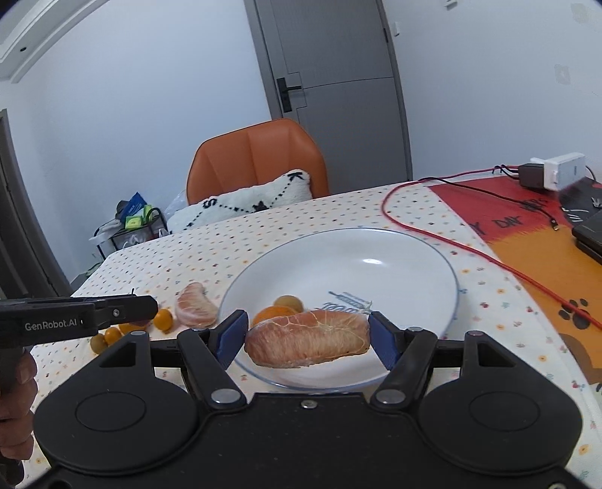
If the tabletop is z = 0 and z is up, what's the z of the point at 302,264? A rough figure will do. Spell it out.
Two centimetres
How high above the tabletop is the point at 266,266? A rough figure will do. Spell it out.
Three centimetres
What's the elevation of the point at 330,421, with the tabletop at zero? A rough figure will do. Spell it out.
Thirteen centimetres
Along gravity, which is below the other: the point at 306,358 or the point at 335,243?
The point at 335,243
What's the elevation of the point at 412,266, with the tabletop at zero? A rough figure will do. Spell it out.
Two centimetres
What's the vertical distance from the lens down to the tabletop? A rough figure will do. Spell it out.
Eighteen centimetres
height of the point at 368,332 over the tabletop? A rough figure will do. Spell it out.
Eight centimetres
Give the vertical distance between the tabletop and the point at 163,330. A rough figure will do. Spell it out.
Zero centimetres
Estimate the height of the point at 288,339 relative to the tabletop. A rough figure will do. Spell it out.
Nine centimetres
